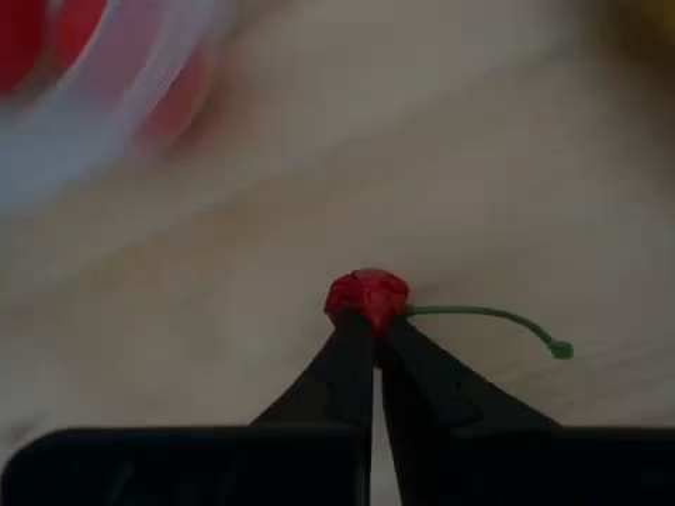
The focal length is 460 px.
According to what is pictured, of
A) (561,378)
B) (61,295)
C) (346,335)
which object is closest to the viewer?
(346,335)

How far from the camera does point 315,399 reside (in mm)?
64

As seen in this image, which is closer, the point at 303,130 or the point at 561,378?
the point at 561,378

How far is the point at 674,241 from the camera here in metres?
0.108

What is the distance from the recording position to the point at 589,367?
11.1cm

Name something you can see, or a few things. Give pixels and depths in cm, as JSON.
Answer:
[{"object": "small red cherry", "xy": [366, 298], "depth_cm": 11.0}, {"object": "green stem", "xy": [487, 311], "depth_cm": 11.8}]

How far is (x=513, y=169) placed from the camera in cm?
11.8

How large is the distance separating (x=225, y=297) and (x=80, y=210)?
0.063 m

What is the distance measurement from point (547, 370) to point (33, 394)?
6.52 inches

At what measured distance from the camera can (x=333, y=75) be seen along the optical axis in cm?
13.3

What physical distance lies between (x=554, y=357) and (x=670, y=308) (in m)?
0.028

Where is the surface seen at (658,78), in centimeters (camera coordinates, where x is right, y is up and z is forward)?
(7.7, 4.2, 11.0)

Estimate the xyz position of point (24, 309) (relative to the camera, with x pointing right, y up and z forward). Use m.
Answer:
(-0.111, -0.020, 0.158)

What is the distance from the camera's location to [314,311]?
0.428 ft

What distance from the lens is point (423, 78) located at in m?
0.126

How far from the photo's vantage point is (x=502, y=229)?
118 mm

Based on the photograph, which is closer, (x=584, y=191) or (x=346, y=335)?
(x=346, y=335)

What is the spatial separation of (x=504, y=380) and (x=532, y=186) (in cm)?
5.0
